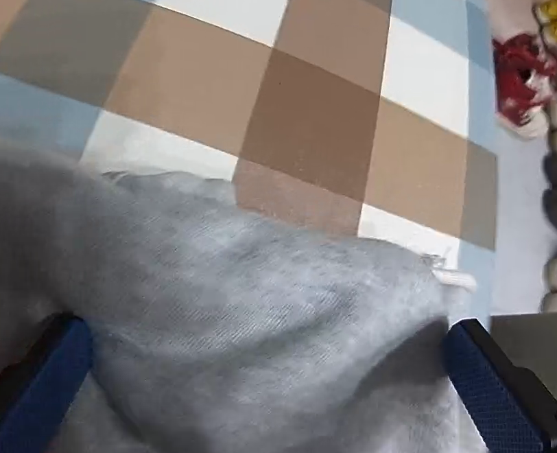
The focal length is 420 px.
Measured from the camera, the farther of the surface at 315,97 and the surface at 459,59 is the surface at 459,59.
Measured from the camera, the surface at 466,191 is 19.1 cm away.
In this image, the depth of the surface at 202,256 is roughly 10.4 cm.
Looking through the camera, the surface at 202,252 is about 10.5 cm away.
